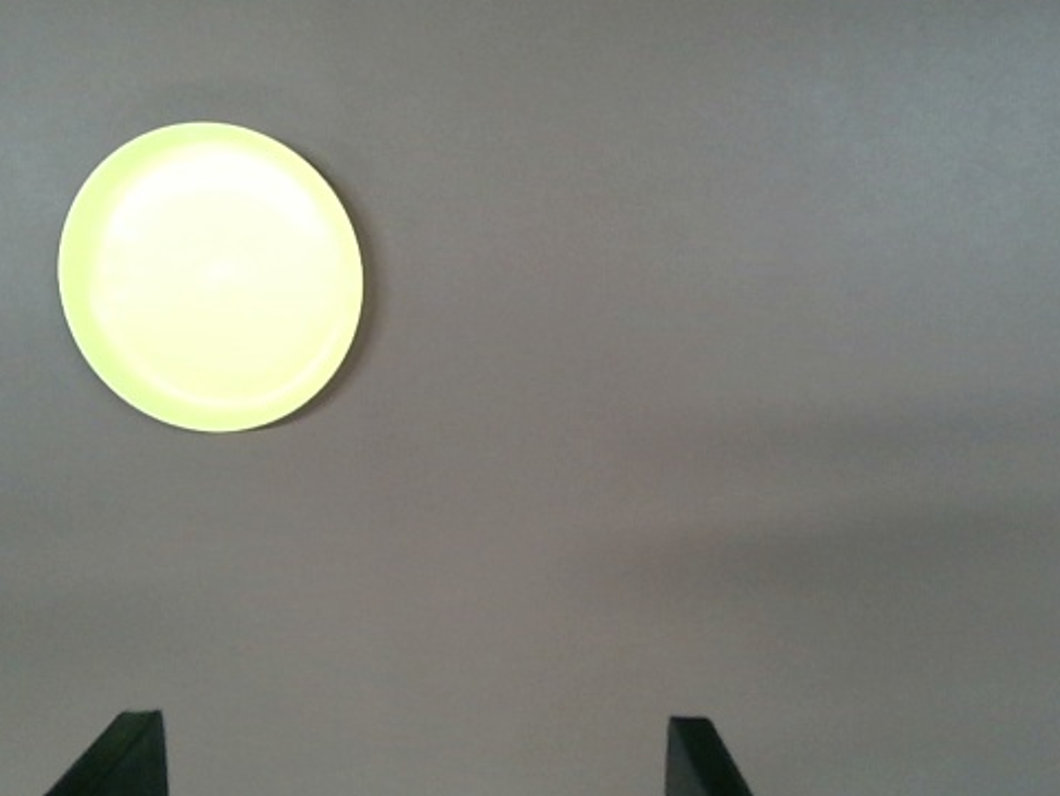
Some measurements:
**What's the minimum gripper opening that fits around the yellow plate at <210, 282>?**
~0.184 m.

